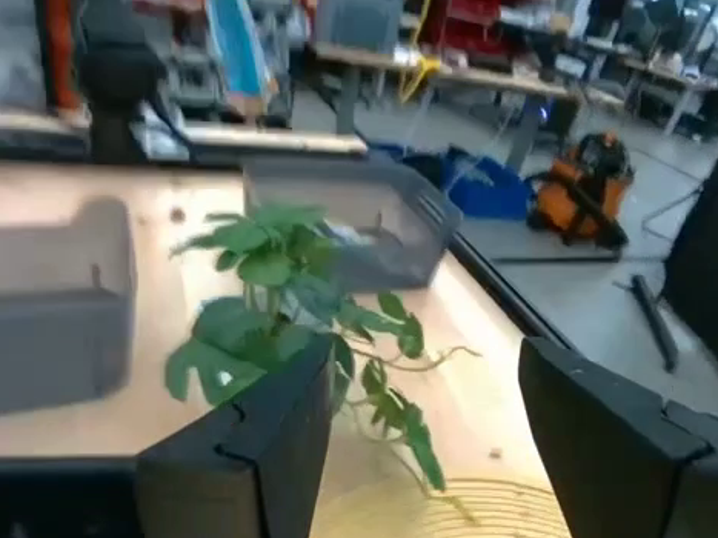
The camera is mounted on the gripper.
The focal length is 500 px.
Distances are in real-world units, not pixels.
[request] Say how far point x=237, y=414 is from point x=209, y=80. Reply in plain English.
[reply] The distance separating point x=237, y=414 and point x=209, y=80 is roughly 2.31 m.
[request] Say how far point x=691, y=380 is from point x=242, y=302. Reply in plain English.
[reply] The distance separating point x=691, y=380 and point x=242, y=302 is roughly 2.12 m.
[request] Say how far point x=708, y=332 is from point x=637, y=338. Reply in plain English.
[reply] The distance separating point x=708, y=332 and point x=637, y=338 is roughly 0.33 m.
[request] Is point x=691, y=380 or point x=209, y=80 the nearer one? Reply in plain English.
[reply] In the comparison between point x=691, y=380 and point x=209, y=80, the closer to the camera is point x=691, y=380.
